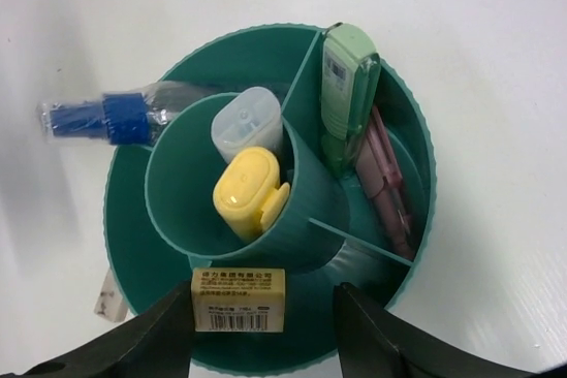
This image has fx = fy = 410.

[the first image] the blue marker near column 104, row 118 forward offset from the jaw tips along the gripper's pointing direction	6.9cm
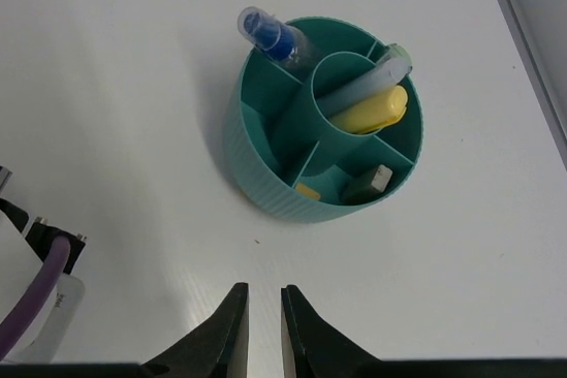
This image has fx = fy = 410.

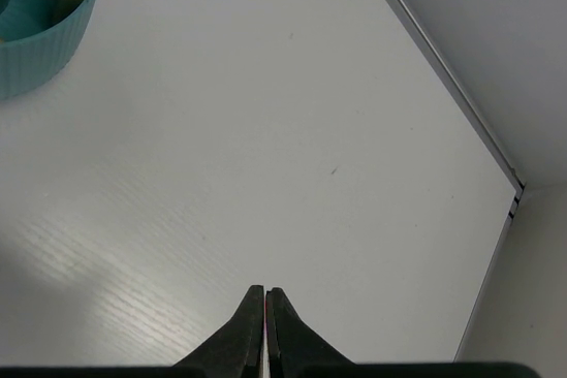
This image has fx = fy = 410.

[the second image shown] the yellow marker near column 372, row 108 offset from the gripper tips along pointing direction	15.7cm
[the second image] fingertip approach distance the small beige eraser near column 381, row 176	16.0cm
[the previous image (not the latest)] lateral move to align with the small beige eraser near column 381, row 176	Right: 9.0cm
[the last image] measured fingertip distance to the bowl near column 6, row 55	16.4cm
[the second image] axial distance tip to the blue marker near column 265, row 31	18.0cm
